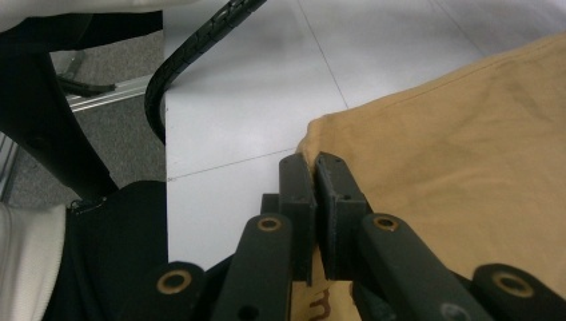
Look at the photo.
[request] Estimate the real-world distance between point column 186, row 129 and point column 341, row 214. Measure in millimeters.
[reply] ~124 mm.
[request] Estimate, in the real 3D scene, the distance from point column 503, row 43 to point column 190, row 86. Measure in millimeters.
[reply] ~201 mm.
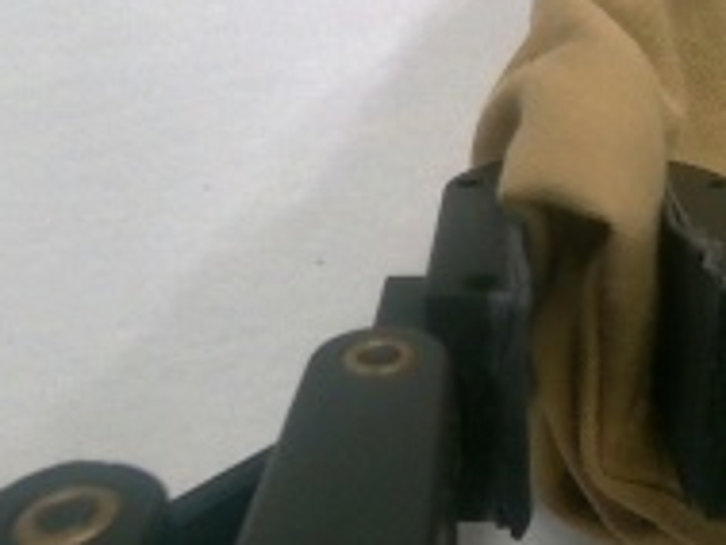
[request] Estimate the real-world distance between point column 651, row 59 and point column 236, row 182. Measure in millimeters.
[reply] ~58 mm.
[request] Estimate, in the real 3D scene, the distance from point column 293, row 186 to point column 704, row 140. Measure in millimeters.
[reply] ~58 mm.
